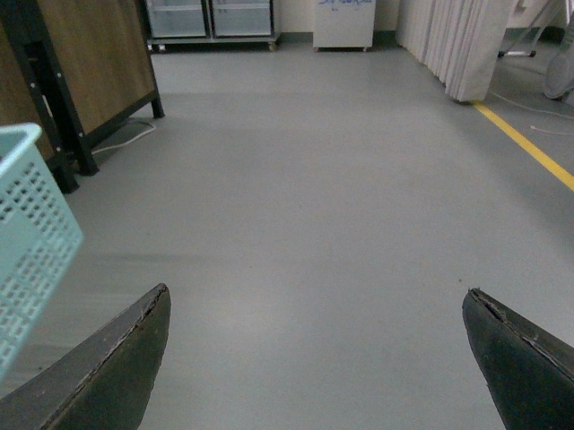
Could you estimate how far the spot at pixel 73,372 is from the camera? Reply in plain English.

Relative to the camera, the spot at pixel 73,372 sits at a depth of 67 millimetres.

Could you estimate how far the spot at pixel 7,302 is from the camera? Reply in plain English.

Relative to the camera, the spot at pixel 7,302 sits at a depth of 445 millimetres.

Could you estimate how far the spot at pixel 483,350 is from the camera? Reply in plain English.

Relative to the camera, the spot at pixel 483,350 sits at a depth of 90 millimetres.

